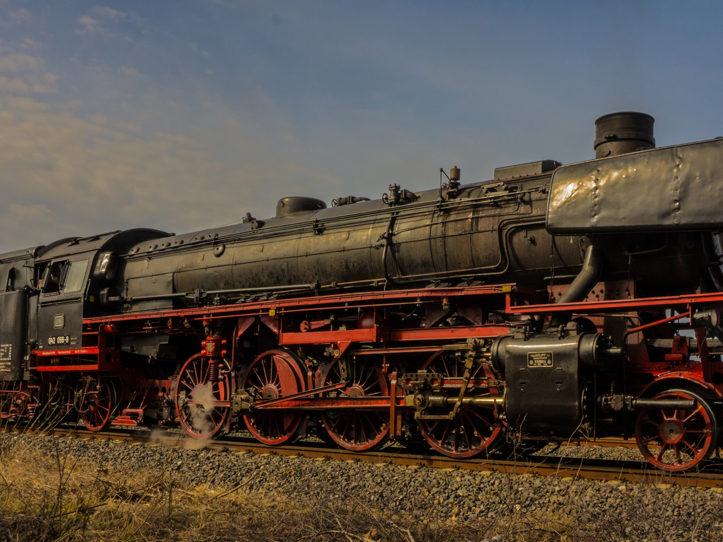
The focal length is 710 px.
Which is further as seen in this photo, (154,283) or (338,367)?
(154,283)

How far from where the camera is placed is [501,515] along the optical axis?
5.84m

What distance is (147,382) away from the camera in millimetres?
12367

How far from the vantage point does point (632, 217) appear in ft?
22.1

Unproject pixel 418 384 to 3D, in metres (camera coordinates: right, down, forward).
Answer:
(0.67, 1.31, 8.15)

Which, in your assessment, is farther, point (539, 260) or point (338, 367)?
point (338, 367)

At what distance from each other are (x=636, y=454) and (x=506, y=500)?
4.06 metres

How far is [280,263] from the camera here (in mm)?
10539

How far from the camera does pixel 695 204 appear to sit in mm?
6391

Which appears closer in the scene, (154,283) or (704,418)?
(704,418)

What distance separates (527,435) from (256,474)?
2.90 metres

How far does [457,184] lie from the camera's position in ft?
29.7

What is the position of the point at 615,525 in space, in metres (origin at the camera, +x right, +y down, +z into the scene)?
(1.71, 1.71, 4.65)

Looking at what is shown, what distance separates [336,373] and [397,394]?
1.34 meters

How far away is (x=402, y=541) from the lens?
14.6ft

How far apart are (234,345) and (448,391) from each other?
12.5ft

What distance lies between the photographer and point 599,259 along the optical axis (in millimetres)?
7217

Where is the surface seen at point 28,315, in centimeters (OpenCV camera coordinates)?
(-610, 82, 1352)

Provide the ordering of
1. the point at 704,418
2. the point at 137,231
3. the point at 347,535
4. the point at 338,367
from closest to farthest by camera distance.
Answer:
1. the point at 347,535
2. the point at 704,418
3. the point at 338,367
4. the point at 137,231

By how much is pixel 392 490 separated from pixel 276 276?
15.3 feet

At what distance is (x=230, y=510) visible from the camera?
5690mm

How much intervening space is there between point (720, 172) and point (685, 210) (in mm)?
456

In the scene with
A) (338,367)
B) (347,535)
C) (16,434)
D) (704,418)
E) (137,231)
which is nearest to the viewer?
(347,535)
